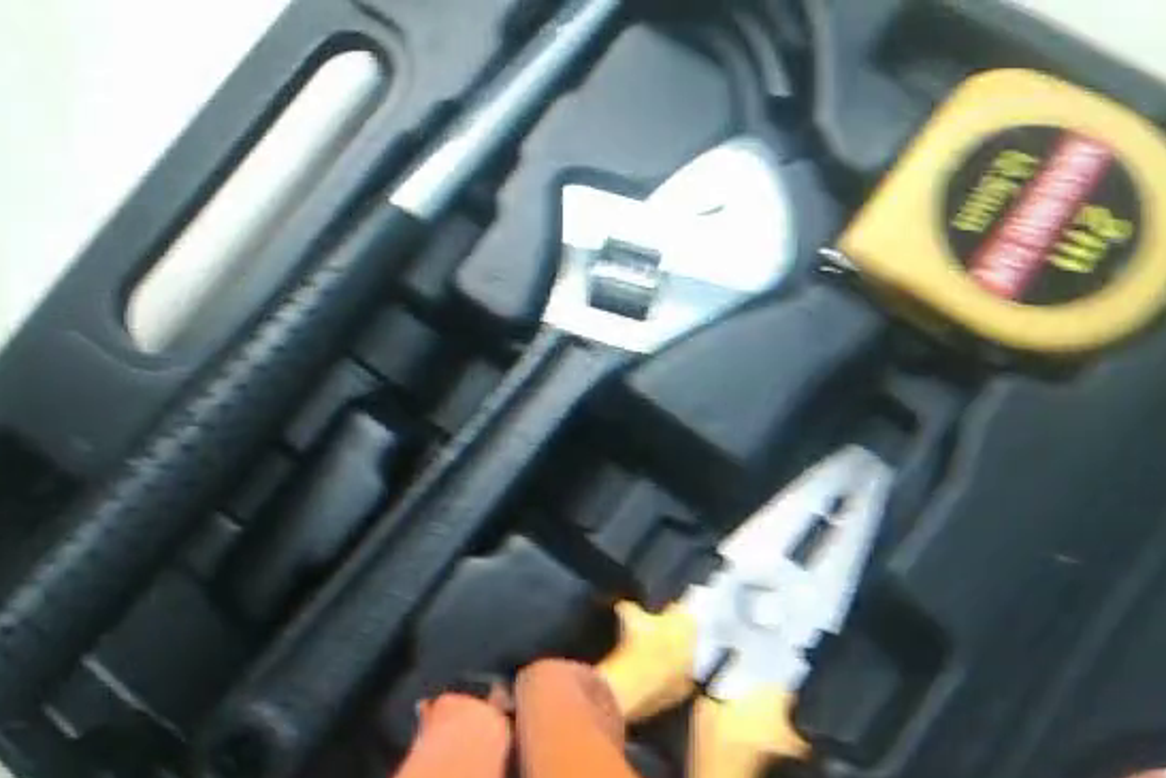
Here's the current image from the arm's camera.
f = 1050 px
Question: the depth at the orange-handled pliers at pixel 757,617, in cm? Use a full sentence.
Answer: Along the camera's viewing axis, the orange-handled pliers at pixel 757,617 is 21.8 centimeters out.

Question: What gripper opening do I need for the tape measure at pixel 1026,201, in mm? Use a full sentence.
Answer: The width of the tape measure at pixel 1026,201 is 60 millimeters.

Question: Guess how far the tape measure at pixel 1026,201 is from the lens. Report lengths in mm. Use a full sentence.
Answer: Measured from the camera, the tape measure at pixel 1026,201 is 221 millimeters away.

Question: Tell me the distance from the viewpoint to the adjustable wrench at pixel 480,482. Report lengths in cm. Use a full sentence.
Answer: The camera is separated from the adjustable wrench at pixel 480,482 by 22.8 centimeters.

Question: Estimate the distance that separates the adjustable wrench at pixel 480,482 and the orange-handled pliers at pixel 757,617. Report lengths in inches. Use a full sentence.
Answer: distance from the adjustable wrench at pixel 480,482 to the orange-handled pliers at pixel 757,617 is roughly 2.6 inches

